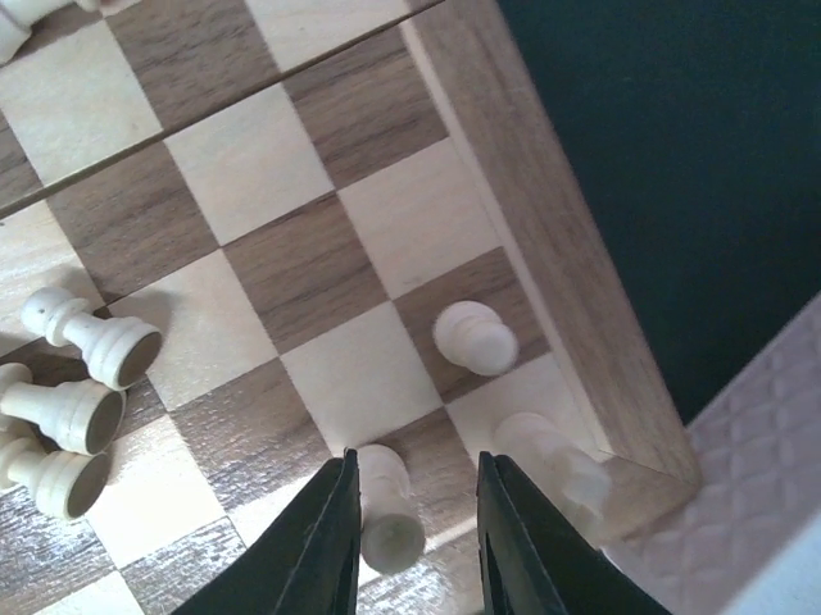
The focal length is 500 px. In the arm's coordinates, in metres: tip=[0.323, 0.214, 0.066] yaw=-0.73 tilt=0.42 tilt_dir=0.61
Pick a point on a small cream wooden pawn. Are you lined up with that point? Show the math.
Small cream wooden pawn: pixel (78, 415)
Going straight down, the gripper lands at: (419, 483)
Error right in the image ≈ -0.071 m
Error up in the image ≈ 0.012 m
Image right, in the arm's axes = (cos(yaw), sin(yaw)) = (cos(-0.73), sin(-0.73)) = (0.745, -0.667)
Image up, in the arm's axes = (-sin(yaw), cos(yaw)) = (0.667, 0.745)
Move = error right · image right + error up · image up = -0.071 · (0.745, -0.667) + 0.012 · (0.667, 0.745) = (-0.045, 0.056) m
Goal = tip + move = (0.323, 0.214) + (-0.045, 0.056) = (0.278, 0.270) m
Distance to move = √((-0.045)² + 0.056²) = 0.072 m
Lined up (within 0.02 m)? 0.072 ≥ 0.02, so no
